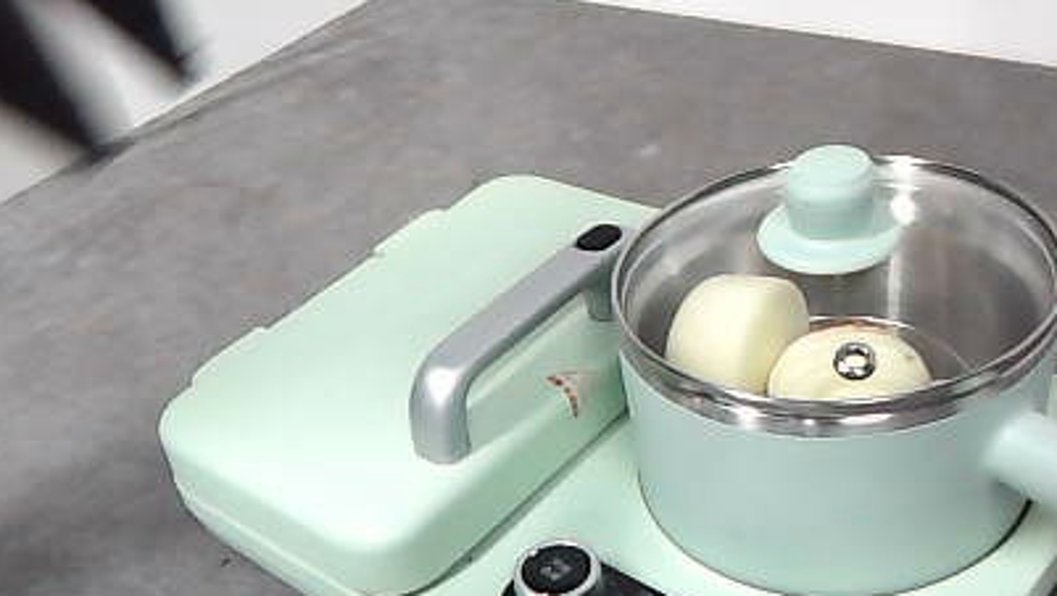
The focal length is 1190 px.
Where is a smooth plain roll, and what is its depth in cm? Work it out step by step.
Location: (736, 323)
Edge pixels: (679, 308), (789, 345)
Size in the image = √((789 - 679)² + (345 - 308)²) = 116 px
Real size ≈ 4.4 cm
Distance = focal length × real size / size in the image = 1190 × 4.4 / 116 = 45.1 cm
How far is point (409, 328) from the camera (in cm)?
54.7
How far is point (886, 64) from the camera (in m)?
0.85
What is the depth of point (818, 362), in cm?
43.3
